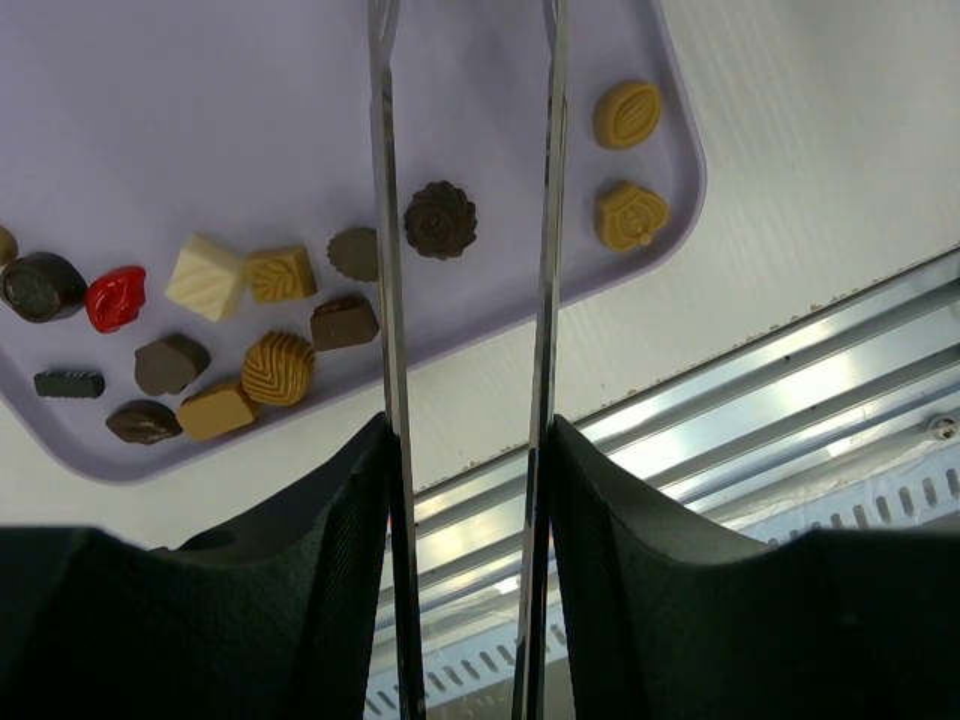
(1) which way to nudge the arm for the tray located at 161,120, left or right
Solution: left
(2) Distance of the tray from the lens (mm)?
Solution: 220
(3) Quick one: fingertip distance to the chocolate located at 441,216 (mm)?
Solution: 99
